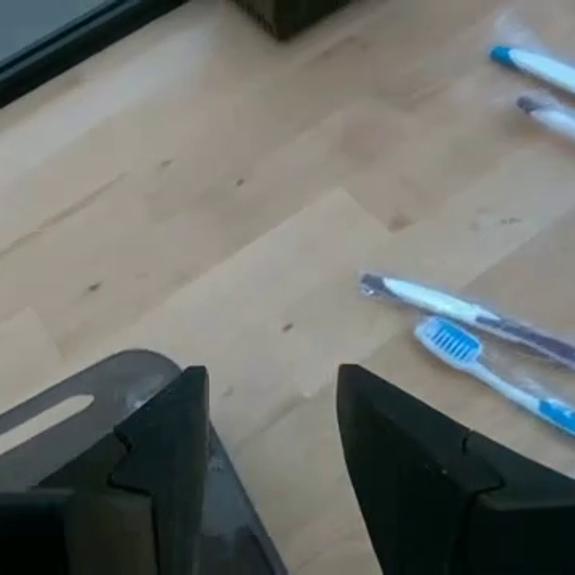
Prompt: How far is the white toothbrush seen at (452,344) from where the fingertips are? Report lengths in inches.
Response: 7.3 in

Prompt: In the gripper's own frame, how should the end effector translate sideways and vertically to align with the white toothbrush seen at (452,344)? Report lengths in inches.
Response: right 4.2 in / down 2.3 in

